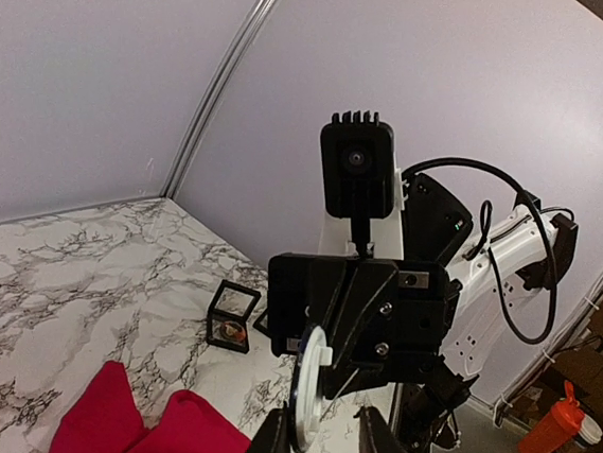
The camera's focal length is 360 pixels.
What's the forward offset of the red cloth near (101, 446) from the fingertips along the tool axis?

9.6 cm.

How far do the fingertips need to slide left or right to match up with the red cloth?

Left by 22.3 cm.

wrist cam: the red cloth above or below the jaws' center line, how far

Down by 21.8 cm.

